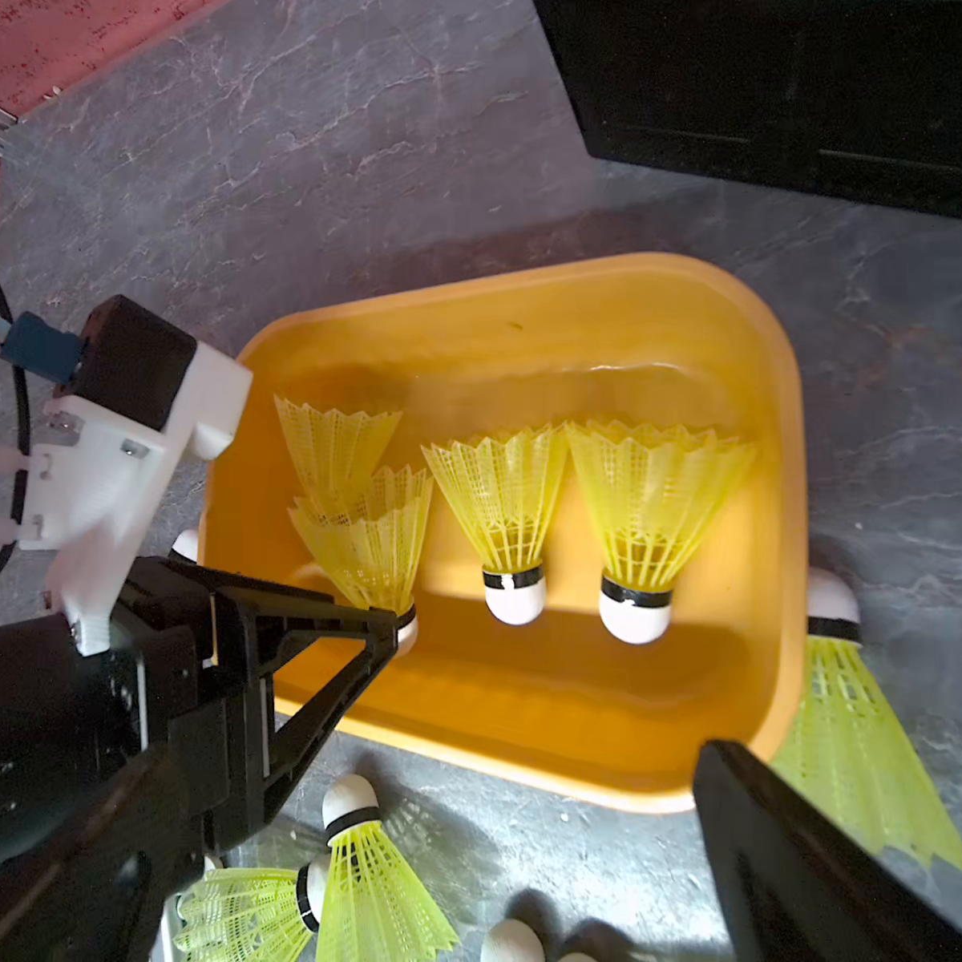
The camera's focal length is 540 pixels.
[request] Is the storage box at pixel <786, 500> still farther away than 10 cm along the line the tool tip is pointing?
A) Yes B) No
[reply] B) No
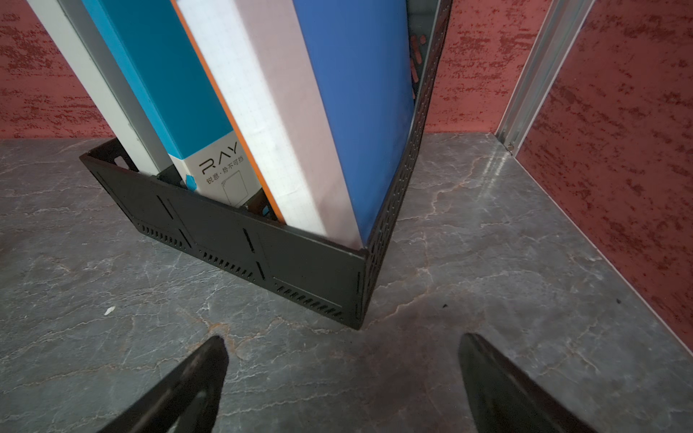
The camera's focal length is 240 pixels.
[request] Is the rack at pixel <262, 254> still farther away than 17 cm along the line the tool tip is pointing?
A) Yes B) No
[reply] B) No
